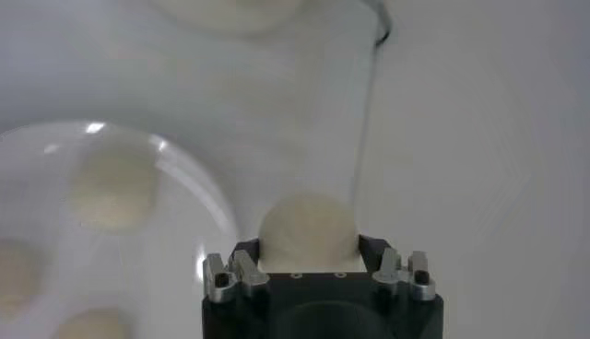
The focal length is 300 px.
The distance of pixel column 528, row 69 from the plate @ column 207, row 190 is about 81.5 cm.
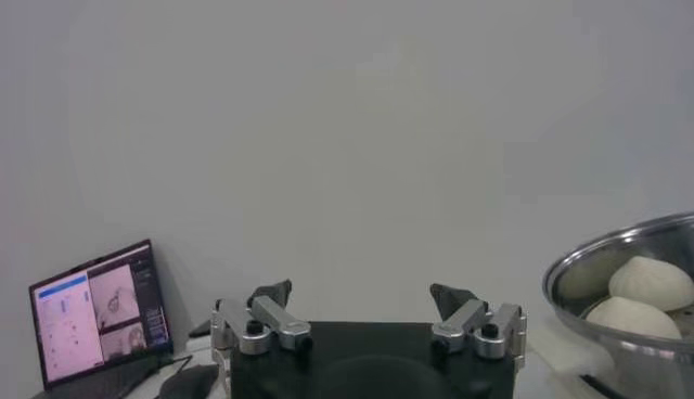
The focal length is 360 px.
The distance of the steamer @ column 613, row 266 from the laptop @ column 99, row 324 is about 97.5 cm.
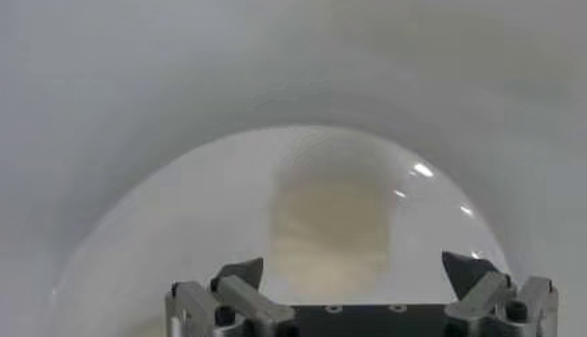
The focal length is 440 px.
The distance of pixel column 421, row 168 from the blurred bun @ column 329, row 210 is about 6.9 cm.
